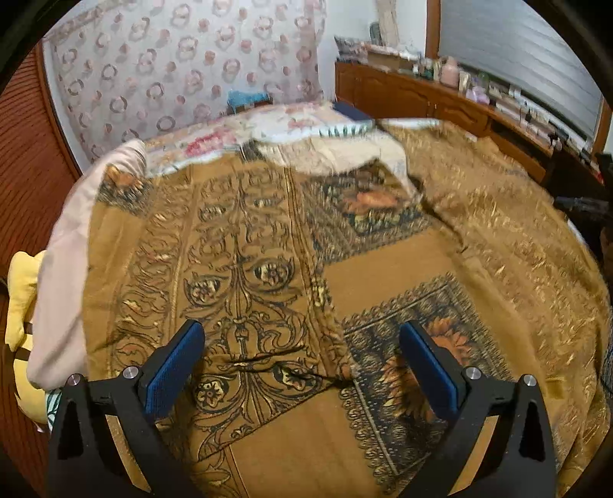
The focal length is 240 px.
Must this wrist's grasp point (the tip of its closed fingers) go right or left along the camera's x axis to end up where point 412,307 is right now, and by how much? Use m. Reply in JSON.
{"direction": "right", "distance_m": 0.066}

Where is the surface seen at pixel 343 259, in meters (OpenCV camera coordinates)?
(0.027, 0.000, 0.150)

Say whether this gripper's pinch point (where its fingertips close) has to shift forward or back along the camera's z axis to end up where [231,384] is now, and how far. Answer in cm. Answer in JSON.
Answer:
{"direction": "back", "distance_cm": 2.7}

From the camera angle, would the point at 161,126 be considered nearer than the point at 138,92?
No

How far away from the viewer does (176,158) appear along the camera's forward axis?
2.841 feet

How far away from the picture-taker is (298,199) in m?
0.189

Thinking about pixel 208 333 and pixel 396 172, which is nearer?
pixel 208 333

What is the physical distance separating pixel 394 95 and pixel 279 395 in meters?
1.910

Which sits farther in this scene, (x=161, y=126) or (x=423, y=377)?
(x=161, y=126)

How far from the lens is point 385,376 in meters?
0.105

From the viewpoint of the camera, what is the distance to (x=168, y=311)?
118 mm

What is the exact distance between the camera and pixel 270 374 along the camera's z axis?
0.108 m

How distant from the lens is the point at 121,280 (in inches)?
4.67

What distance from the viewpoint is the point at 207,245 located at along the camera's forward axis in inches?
6.09

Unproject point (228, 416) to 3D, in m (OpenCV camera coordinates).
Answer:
(-0.035, 0.076, 0.093)

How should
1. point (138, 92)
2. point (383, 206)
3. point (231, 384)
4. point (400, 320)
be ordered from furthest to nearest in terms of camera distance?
point (138, 92) > point (383, 206) > point (400, 320) > point (231, 384)

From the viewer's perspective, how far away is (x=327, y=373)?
10.4 cm

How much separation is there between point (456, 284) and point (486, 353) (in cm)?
5.2

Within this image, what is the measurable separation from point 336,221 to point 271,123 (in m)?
1.096

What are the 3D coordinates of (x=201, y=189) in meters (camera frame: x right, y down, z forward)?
(-0.094, -0.066, 0.204)

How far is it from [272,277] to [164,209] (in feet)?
0.389

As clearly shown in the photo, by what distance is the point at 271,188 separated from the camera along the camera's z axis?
0.656 ft

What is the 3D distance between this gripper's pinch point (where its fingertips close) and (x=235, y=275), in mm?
48

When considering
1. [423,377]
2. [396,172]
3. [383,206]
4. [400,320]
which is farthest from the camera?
[396,172]

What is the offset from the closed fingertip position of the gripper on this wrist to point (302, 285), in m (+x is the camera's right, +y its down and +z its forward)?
(0.001, -0.019, 0.008)

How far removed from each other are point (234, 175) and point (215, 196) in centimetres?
3.5

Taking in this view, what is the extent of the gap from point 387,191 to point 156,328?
201 mm
